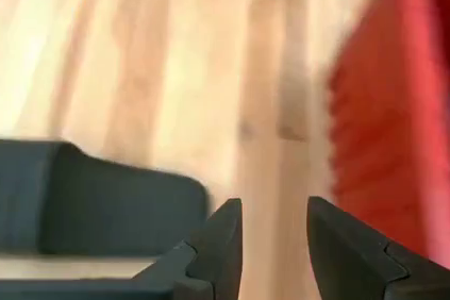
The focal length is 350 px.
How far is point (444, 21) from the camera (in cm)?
34.9
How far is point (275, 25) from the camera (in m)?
0.424
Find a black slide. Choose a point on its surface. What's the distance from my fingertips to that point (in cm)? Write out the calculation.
Where the fingertips would meet: at (276, 209), depth ≈ 10.9 cm
Black slide: at (18, 197), depth ≈ 26.5 cm
Ahead = object depth - fingertip depth = 26.5 - 10.9 = 15.6 cm
Right of the fingertips ≈ -18.3 cm
Down from the fingertips ≈ 1.7 cm
Total distance = √(ahead² + right² + down²) = √(15.6² + (-18.3)² + 1.7²) = 24.1 cm
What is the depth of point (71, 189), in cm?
30.1
